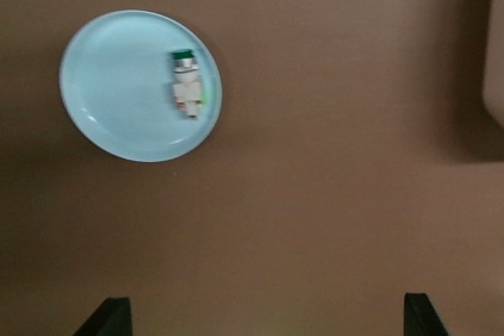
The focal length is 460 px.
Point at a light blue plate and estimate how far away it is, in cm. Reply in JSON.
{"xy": [117, 69], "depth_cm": 54.7}
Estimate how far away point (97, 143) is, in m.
0.563
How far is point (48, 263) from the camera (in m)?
0.639
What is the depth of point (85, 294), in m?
0.661
